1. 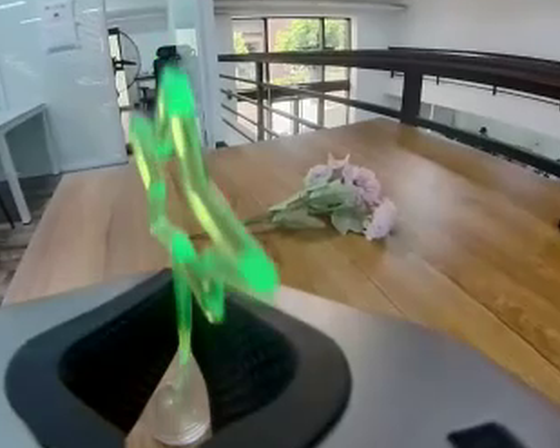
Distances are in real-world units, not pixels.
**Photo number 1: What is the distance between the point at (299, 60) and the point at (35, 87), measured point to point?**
A string stretched from the point at (299, 60) to the point at (35, 87) would measure 2.33 meters.

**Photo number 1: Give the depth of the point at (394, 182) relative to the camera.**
The estimated depth of the point at (394, 182) from the camera is 0.55 meters.

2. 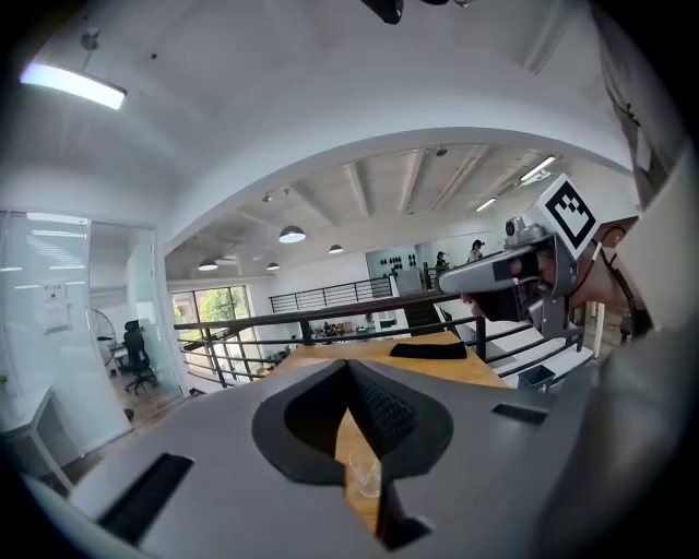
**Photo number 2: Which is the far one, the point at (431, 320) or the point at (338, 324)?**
Between the point at (431, 320) and the point at (338, 324), the object deeper in the scene is the point at (338, 324).

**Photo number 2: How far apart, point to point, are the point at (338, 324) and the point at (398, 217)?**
The estimated distance from the point at (398, 217) to the point at (338, 324) is 5.60 meters.

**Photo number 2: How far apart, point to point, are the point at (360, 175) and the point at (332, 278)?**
The vector from the point at (360, 175) to the point at (332, 278) has a length of 4.65 meters.

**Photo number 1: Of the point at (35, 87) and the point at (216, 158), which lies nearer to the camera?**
Of the point at (35, 87) and the point at (216, 158), the one in front from the camera's view is the point at (216, 158).

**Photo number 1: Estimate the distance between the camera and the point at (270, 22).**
The estimated depth of the point at (270, 22) from the camera is 5.28 meters.

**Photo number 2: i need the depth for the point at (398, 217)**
The z-distance from the camera to the point at (398, 217) is 6.70 meters.

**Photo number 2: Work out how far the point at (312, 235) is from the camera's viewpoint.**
The distance between the lens and the point at (312, 235) is 6.94 meters.

